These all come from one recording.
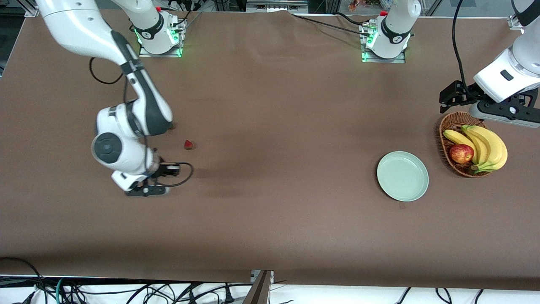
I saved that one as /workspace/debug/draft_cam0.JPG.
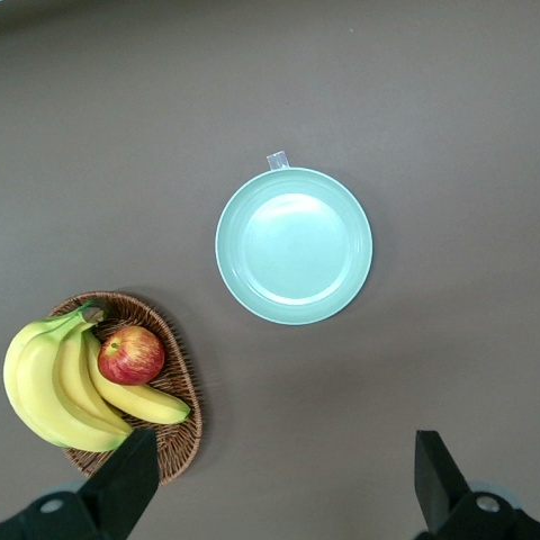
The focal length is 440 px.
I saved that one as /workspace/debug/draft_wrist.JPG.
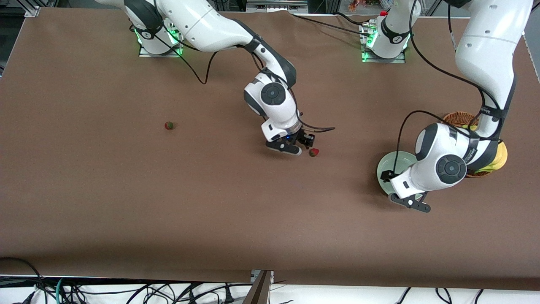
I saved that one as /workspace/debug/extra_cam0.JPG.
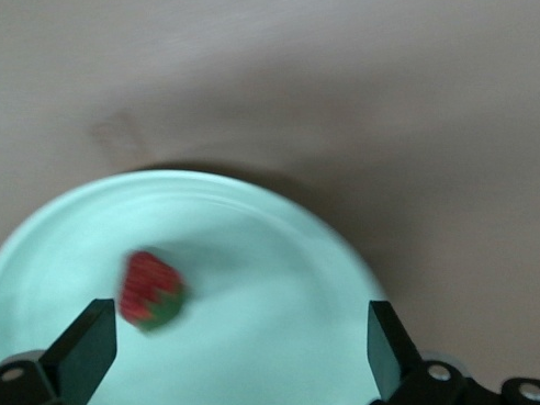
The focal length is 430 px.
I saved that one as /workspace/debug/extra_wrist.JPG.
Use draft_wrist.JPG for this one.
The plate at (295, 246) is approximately 8 in in width.
